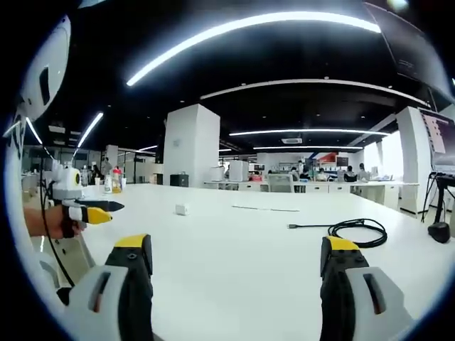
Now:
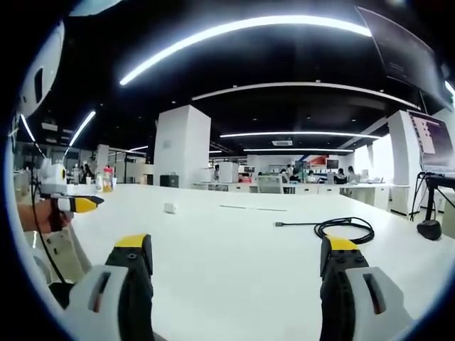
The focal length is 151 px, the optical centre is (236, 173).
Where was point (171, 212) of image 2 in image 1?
[181, 214]
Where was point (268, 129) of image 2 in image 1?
[277, 127]
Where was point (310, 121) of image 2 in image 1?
[319, 118]
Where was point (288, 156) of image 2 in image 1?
[298, 154]
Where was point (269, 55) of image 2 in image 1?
[277, 53]
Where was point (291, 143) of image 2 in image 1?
[300, 140]
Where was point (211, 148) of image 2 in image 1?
[221, 147]
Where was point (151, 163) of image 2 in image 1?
[161, 162]
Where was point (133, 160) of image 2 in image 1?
[142, 160]
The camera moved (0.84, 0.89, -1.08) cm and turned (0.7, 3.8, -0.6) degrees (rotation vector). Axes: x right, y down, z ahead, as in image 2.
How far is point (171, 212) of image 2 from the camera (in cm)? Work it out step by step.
Same point in image 1: (181, 214)
Lens distortion: too large to triangulate
Depth ≈ 49.1 cm
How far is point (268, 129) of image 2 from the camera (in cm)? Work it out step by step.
Same point in image 1: (277, 127)
Lens distortion: small
Without the rotation = (277, 127) rotated by (-0.7, -3.8, 0.6) degrees = (267, 130)
Shift in x = 267 - 268 = -1 px, too small to triangulate
Depth ≈ 493.9 cm
